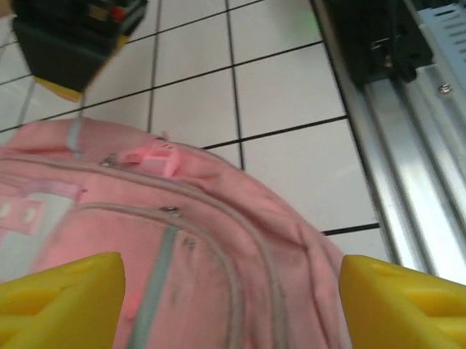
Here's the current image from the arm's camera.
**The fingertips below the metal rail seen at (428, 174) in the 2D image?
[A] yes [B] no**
[A] yes

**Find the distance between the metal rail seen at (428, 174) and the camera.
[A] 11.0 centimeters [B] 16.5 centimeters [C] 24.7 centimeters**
[C] 24.7 centimeters

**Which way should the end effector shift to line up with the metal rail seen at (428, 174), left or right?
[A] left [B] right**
[B] right

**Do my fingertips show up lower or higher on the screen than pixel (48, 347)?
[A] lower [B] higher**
[B] higher

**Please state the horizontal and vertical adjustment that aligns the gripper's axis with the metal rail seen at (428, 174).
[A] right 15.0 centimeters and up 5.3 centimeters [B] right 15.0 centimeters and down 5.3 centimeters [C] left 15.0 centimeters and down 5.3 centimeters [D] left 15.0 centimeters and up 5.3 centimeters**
[B] right 15.0 centimeters and down 5.3 centimeters

